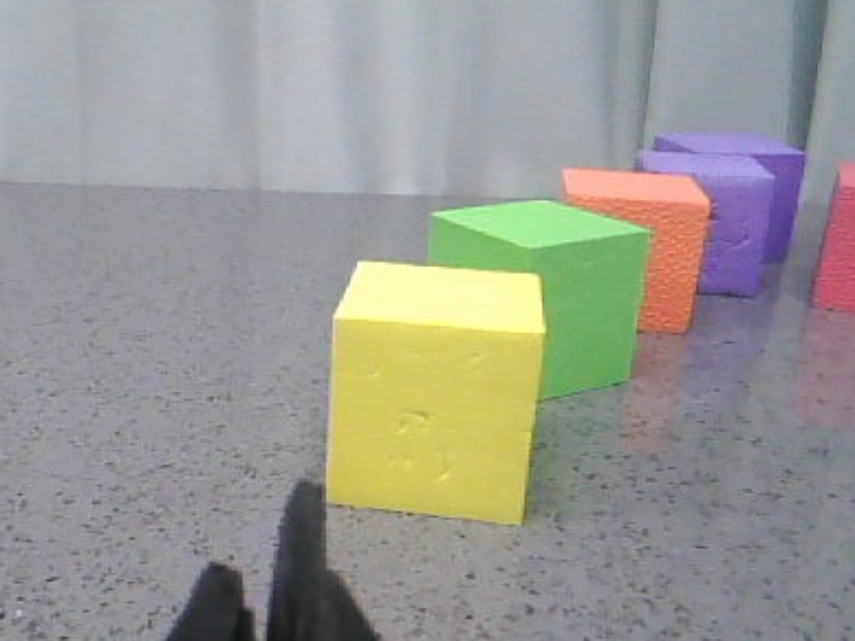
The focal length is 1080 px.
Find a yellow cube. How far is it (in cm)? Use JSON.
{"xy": [439, 349], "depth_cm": 30.7}
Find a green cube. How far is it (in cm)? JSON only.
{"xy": [585, 256], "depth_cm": 39.9}
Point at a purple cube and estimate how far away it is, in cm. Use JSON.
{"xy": [737, 186], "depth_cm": 52.2}
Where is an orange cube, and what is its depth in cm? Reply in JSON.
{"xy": [668, 205], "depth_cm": 46.8}
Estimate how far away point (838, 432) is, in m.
0.394
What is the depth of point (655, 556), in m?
0.310
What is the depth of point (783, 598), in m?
0.292
